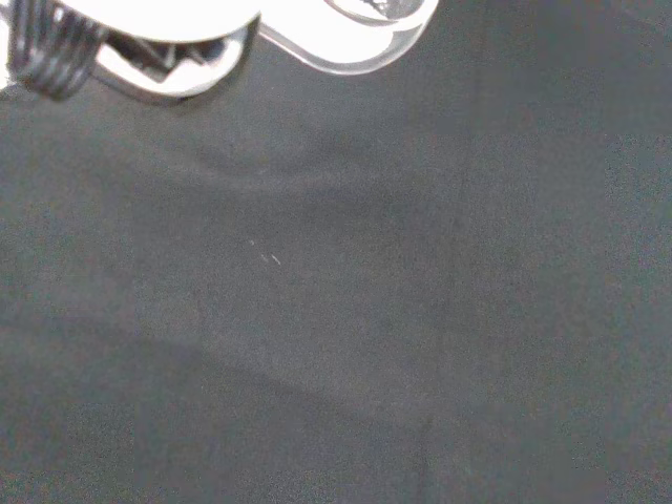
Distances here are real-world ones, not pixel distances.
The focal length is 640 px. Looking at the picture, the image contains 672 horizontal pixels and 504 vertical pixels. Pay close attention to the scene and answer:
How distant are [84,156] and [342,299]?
0.141 metres

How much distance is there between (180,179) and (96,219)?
0.046 meters

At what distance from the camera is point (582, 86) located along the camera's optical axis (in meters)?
0.482

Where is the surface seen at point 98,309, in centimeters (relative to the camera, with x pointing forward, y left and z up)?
(27.6, 10.3, -2.4)

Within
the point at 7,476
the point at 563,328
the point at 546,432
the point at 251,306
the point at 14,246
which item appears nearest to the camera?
the point at 7,476

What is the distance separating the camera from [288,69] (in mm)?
376

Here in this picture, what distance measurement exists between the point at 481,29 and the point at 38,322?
1.165 ft

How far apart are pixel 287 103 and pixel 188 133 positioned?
6.3 centimetres

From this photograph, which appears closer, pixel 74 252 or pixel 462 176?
pixel 74 252

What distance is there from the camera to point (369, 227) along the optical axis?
13.80 inches

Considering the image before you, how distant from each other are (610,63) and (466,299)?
0.274m

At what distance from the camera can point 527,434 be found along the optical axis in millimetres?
334

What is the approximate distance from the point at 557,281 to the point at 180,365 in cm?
22.9

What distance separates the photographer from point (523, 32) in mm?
482

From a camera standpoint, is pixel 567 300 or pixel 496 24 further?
pixel 496 24

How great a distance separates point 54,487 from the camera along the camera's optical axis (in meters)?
0.243

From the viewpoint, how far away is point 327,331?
0.314 m

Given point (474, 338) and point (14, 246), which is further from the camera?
point (474, 338)

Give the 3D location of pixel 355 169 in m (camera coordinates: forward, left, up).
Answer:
(0.364, -0.009, 0.048)

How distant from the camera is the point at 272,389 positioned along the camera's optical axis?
0.291m

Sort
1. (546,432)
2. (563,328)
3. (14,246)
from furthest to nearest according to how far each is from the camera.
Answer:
(563,328), (546,432), (14,246)

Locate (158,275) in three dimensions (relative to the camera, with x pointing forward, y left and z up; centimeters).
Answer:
(29.3, 8.2, -1.0)

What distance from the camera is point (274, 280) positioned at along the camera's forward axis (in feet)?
1.032
